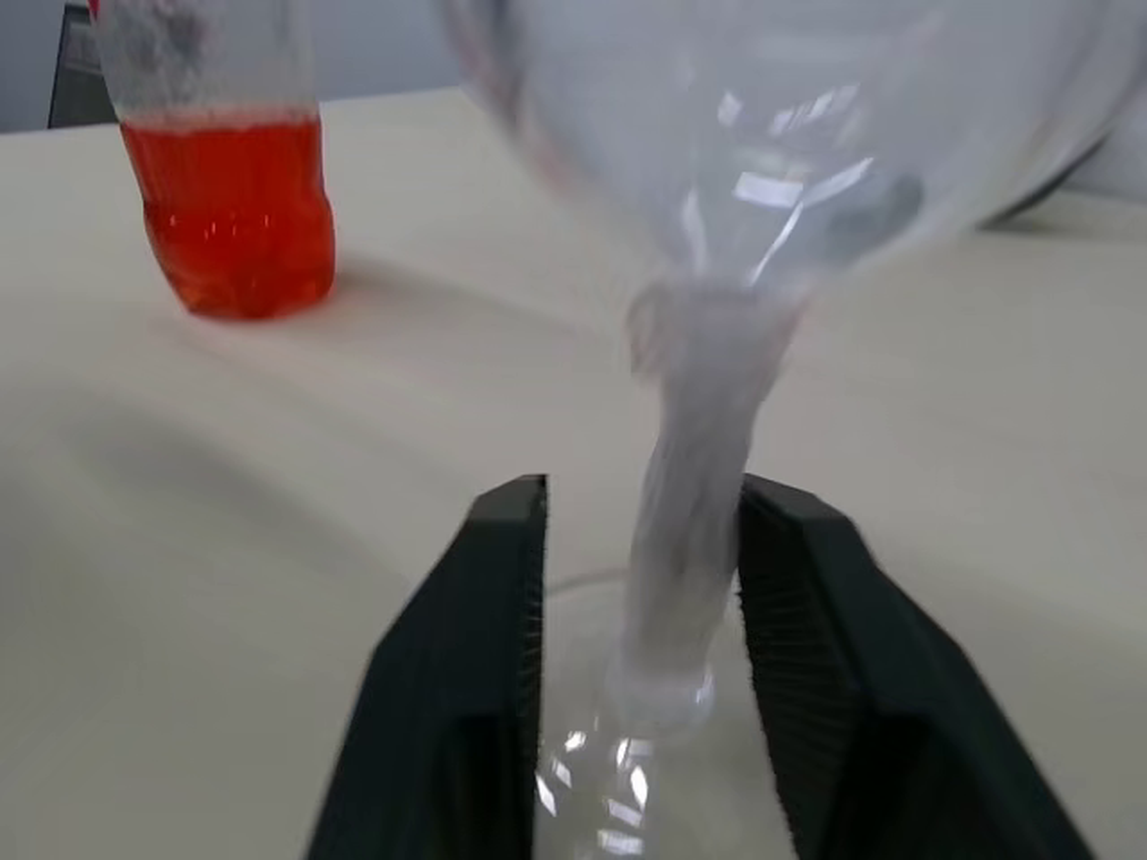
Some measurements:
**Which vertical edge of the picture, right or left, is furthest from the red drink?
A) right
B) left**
A)

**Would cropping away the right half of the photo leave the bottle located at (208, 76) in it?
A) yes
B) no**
A)

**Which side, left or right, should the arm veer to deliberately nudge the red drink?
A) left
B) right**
A)

